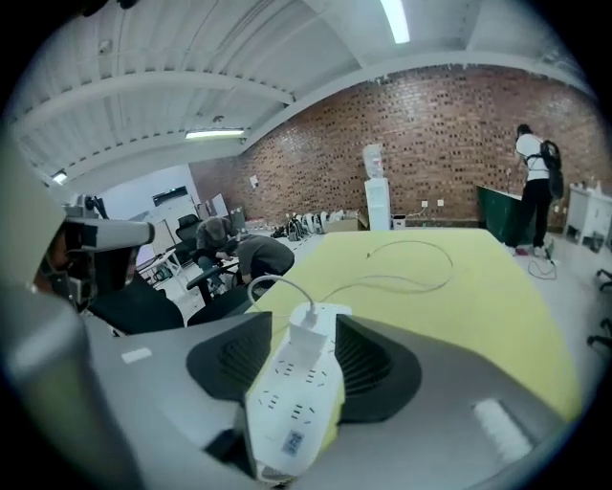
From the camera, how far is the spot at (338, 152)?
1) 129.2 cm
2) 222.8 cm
2
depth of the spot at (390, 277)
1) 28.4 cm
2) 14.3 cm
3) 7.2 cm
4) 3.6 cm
1
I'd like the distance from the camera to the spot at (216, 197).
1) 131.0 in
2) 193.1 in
2
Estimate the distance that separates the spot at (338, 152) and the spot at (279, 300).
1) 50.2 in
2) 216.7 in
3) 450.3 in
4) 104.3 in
4
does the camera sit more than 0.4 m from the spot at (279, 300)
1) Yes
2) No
2
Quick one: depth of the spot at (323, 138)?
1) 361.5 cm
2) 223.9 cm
2
